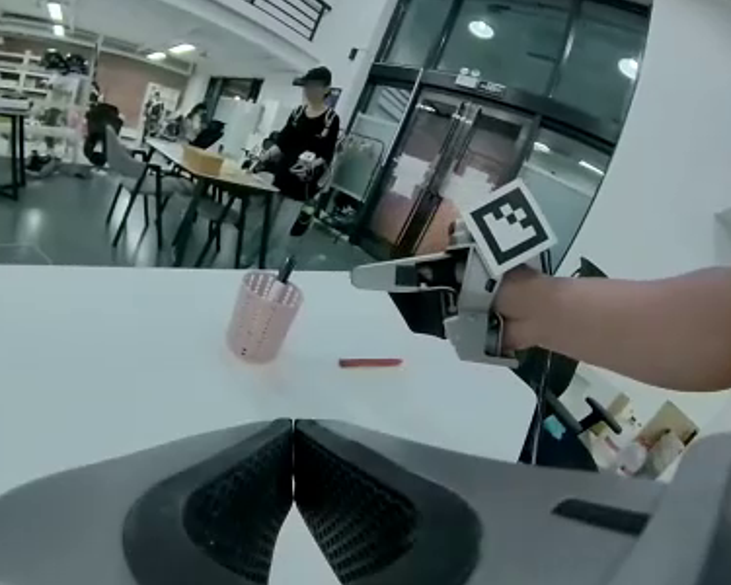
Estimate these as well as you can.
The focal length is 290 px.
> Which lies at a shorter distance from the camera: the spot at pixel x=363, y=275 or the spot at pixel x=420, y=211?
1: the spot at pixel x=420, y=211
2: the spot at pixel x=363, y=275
2: the spot at pixel x=363, y=275
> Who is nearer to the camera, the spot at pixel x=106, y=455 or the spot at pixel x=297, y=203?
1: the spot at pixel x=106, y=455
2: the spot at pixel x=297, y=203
1: the spot at pixel x=106, y=455
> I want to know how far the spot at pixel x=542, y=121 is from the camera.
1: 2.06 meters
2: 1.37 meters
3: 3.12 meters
3: 3.12 meters
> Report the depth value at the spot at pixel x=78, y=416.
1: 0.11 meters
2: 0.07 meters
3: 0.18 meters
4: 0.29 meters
3: 0.18 meters
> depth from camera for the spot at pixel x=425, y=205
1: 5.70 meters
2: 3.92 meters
2: 3.92 meters
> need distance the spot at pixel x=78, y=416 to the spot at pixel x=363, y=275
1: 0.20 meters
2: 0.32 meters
2: 0.32 meters
